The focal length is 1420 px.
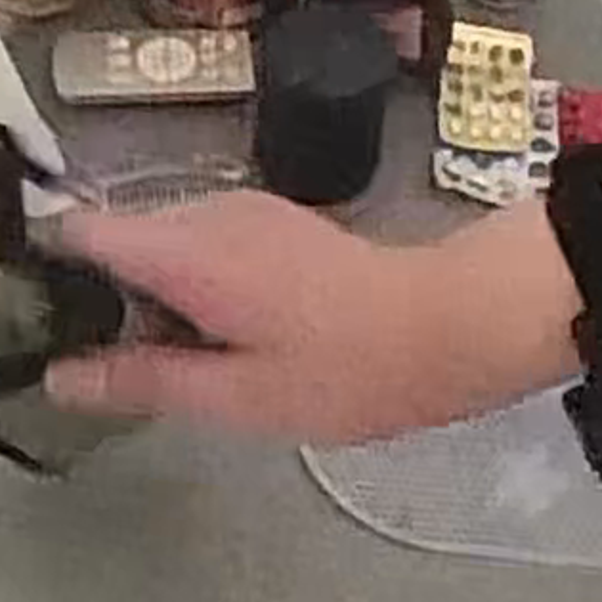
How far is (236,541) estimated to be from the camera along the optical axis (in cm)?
65.2

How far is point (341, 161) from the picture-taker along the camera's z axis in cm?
74.5

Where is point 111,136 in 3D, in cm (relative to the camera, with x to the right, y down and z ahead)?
(-10.1, -8.7, 74.8)

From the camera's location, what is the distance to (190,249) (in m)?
0.45

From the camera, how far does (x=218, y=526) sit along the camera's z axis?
653mm

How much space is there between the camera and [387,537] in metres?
0.65

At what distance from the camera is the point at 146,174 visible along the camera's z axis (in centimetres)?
74.7

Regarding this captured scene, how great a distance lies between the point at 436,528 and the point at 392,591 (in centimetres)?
3.5

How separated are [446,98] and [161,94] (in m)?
0.16

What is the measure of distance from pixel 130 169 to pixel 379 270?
1.026ft

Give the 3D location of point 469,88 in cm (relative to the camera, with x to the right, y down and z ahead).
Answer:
(9.3, -11.8, 78.6)

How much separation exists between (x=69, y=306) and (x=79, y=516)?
9.36 inches

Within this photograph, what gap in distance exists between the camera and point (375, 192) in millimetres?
748

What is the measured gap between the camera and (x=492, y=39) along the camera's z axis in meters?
0.80

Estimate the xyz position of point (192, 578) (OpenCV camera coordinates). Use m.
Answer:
(-0.049, 0.123, 0.645)

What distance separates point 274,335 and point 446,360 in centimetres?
5.5

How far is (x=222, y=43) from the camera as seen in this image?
2.571 feet

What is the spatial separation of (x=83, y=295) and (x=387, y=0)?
35.6 cm
